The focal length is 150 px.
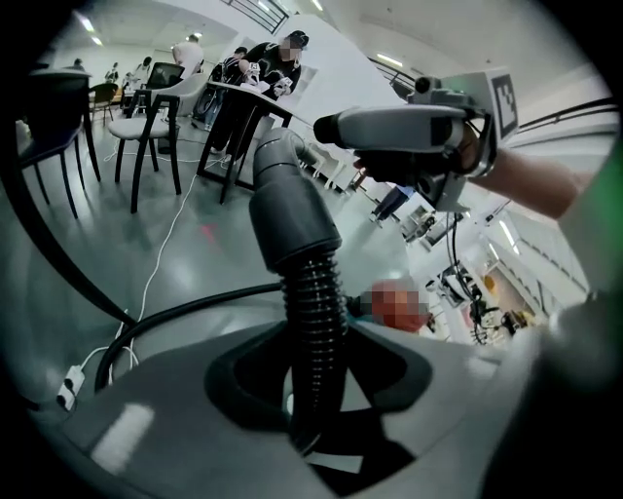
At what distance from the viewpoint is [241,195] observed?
1155 mm

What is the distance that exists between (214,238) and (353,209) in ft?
7.753

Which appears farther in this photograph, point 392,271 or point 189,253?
point 392,271

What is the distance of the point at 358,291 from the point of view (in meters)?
1.132

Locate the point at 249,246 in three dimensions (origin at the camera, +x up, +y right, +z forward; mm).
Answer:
(26, -411, 868)

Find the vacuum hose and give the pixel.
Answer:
(313, 312)

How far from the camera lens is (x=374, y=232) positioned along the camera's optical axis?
7.732 feet

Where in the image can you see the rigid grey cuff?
(289,210)

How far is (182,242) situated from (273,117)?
296.5 cm

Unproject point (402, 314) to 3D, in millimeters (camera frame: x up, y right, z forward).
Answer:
(-255, 344, 506)

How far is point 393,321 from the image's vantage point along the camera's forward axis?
50.9cm

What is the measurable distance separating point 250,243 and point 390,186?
185.89 inches

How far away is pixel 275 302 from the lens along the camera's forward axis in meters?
0.732

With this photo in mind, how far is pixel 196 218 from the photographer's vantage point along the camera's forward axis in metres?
0.756

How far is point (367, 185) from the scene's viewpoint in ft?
15.043

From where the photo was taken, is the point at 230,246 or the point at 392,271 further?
the point at 392,271

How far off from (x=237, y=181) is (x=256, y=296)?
1064mm

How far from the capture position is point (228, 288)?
0.632 meters

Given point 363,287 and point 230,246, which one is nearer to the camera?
point 230,246
